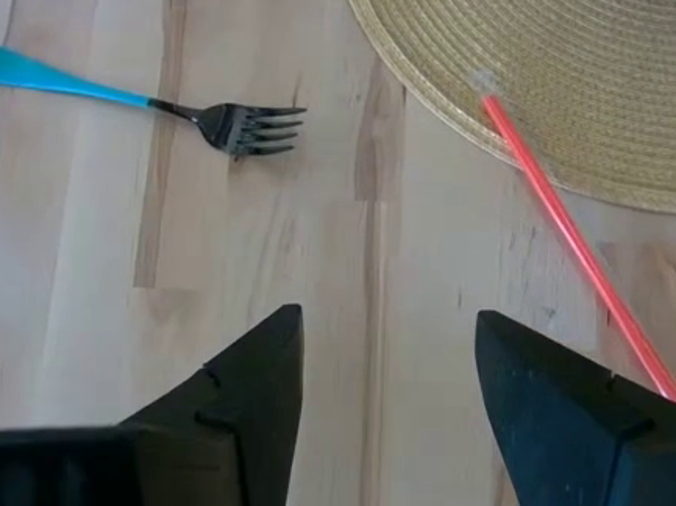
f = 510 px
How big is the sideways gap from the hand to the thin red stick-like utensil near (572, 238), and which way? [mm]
right: 88 millimeters

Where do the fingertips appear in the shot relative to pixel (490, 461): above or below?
above

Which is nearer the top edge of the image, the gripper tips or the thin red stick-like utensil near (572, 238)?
the thin red stick-like utensil near (572, 238)

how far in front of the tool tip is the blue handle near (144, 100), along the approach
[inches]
6.9 inches

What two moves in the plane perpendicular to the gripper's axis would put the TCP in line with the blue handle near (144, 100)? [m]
left: 0.118 meters, up: 0.035 meters

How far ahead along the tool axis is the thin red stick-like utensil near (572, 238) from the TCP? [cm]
11.4 centimeters

